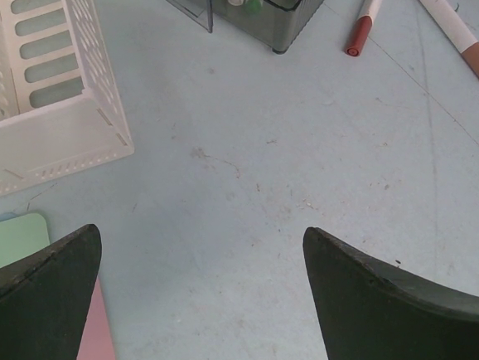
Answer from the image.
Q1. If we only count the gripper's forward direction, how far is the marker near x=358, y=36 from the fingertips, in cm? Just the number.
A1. 18.9

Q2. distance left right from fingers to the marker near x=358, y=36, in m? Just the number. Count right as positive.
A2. 0.124

